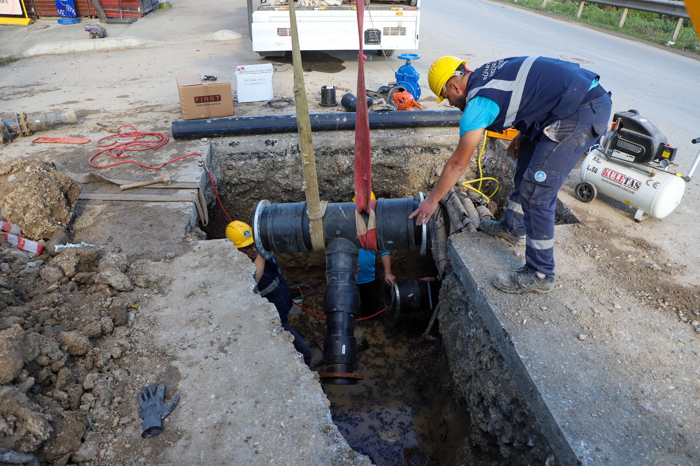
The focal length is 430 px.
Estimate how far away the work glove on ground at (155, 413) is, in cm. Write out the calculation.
Edge pixels: (151, 382), (151, 436)
Real size ~ 26.0 cm
Size in the image = 436 - 382 = 54 px
Distance from the camera = focal length * real size / size in the image = 430 * 26.0 / 54 = 207.0 cm
